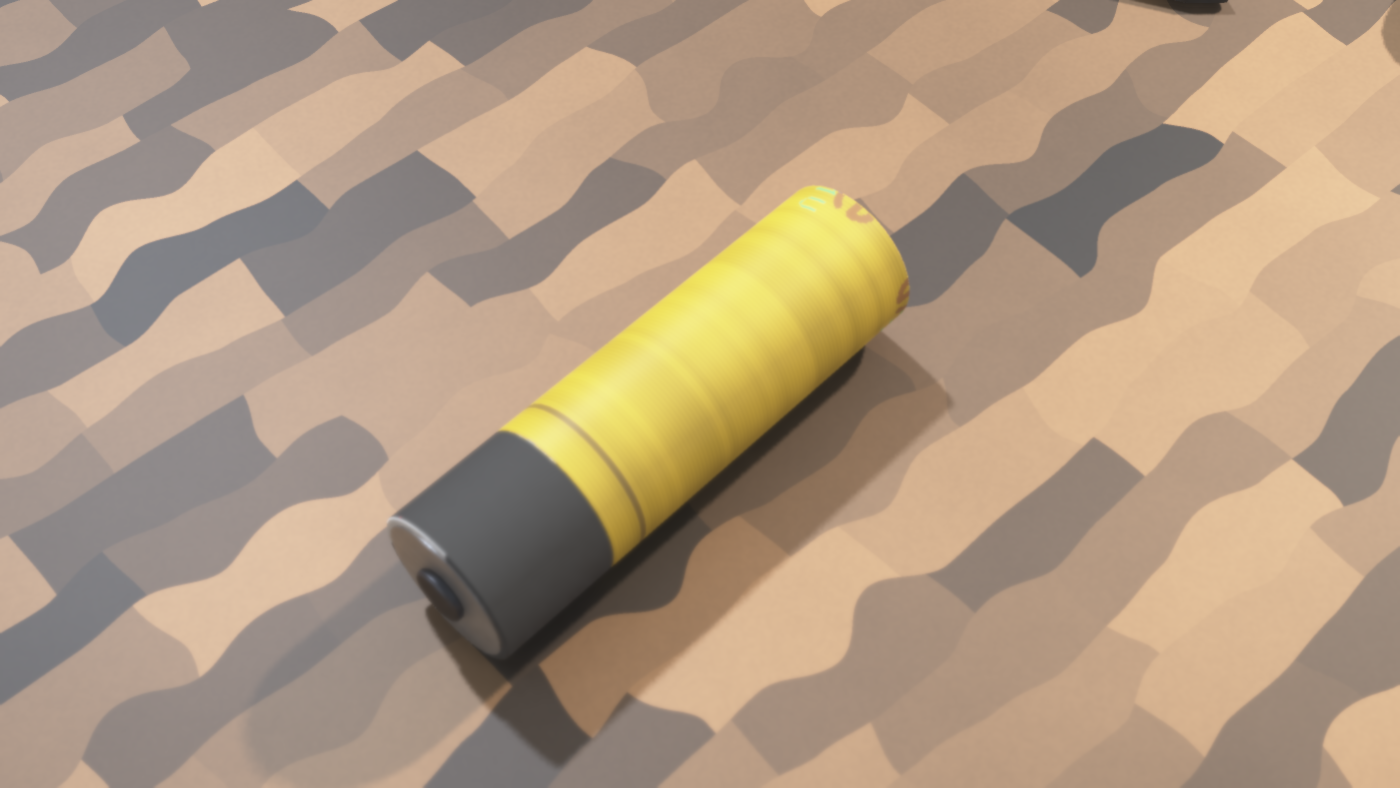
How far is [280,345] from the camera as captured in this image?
228 mm

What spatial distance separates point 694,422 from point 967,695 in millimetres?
45

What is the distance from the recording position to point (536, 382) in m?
0.224

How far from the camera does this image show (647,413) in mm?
197

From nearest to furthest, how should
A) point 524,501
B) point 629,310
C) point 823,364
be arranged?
point 524,501, point 823,364, point 629,310

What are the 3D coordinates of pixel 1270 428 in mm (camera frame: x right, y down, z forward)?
(74, 4, 220)

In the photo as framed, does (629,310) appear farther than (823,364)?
Yes

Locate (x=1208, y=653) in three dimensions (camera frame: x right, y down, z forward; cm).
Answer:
(6.0, 3.1, 20.1)

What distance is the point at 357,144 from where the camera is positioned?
249 mm

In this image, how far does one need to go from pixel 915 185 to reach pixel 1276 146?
0.176ft

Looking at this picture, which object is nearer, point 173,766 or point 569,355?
point 173,766

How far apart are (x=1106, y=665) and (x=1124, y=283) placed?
0.058 metres

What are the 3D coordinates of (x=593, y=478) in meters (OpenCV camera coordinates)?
(-0.012, 0.010, 0.193)

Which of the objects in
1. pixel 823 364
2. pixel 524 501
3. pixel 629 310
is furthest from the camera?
pixel 629 310

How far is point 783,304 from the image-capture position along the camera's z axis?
206 mm

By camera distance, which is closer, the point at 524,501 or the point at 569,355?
the point at 524,501

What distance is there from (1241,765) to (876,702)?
0.042 meters

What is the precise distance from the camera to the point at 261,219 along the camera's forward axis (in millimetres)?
241

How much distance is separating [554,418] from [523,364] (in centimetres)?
3.1

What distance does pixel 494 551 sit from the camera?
0.187 m

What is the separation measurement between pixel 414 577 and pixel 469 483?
1.7 cm

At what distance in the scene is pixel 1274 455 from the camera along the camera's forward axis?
0.713ft

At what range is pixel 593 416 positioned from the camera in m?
0.196
